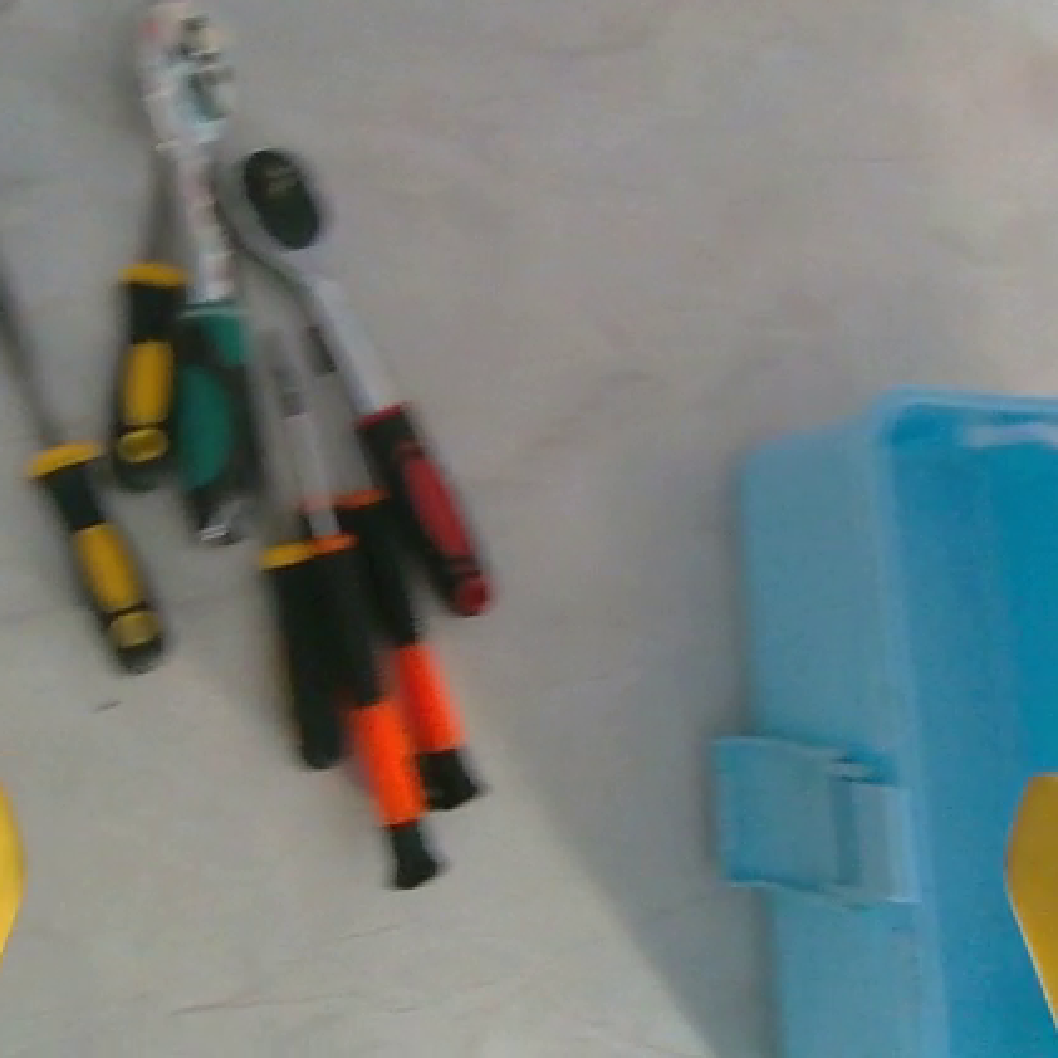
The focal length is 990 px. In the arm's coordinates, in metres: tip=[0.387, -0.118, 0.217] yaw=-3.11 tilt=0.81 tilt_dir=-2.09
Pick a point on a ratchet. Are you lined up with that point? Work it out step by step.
Ratchet: pixel (348, 355)
Going straight down, the gripper lands at: (158, 732)
Gap right in the picture ≈ 0.045 m
Gap up in the picture ≈ 0.106 m
Picture right, in the arm's axes = (cos(yaw), sin(yaw)) = (cos(-3.11), sin(-3.11)) = (-1.000, -0.032)
Picture up, in the arm's axes = (-sin(yaw), cos(yaw)) = (0.032, -1.000)
Move = gap right · picture right + gap up · picture up = 0.045 · (-1.000, -0.032) + 0.106 · (0.032, -1.000) = (-0.042, -0.107) m
Goal = tip + move = (0.387, -0.118) + (-0.042, -0.107) = (0.345, -0.225) m
Length of the move = √((-0.042)² + (-0.107)²) = 0.115 m
Lined up (within 0.02 m)? 0.115 ≥ 0.02, so no
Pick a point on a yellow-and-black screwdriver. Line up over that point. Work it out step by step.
Yellow-and-black screwdriver: pixel (96, 569)
Going straight down, the gripper lands at: (158, 732)
Gap right in the picture ≈ -0.020 m
Gap up in the picture ≈ 0.041 m
Picture right, in the arm's axes = (cos(yaw), sin(yaw)) = (cos(-3.11), sin(-3.11)) = (-1.000, -0.032)
Picture up, in the arm's axes = (-sin(yaw), cos(yaw)) = (0.032, -1.000)
Move = gap right · picture right + gap up · picture up = -0.020 · (-1.000, -0.032) + 0.041 · (0.032, -1.000) = (0.021, -0.040) m
Goal = tip + move = (0.387, -0.118) + (0.021, -0.040) = (0.408, -0.158) m
Length of the move = √(0.021² + (-0.040)²) = 0.045 m
Already lined up (within 0.02 m)? 0.045 ≥ 0.02, so no
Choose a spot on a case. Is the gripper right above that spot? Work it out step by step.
Case: pixel (973, 709)
Going straight down, the gripper lands at: (158, 732)
Gap right in the picture ≈ 0.314 m
Gap up in the picture ≈ -0.003 m
Picture right, in the arm's axes = (cos(yaw), sin(yaw)) = (cos(-3.11), sin(-3.11)) = (-1.000, -0.032)
Picture up, in the arm's axes = (-sin(yaw), cos(yaw)) = (0.032, -1.000)
Move = gap right · picture right + gap up · picture up = 0.314 · (-1.000, -0.032) + (-0.003) · (0.032, -1.000) = (-0.314, -0.007) m
Goal = tip + move = (0.387, -0.118) + (-0.314, -0.007) = (0.073, -0.125) m
Length of the move = √((-0.314)² + (-0.007)²) = 0.314 m
Lined up (within 0.02 m)? 0.314 ≥ 0.02, so no
